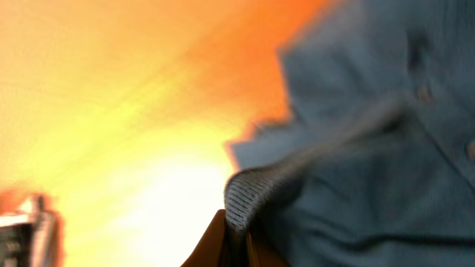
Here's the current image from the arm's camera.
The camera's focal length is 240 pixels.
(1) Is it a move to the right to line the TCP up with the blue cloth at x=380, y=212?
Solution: yes
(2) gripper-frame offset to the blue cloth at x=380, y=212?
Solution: right by 14.2cm, then down by 9.7cm, then forward by 11.0cm
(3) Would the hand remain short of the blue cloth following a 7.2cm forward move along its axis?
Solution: yes
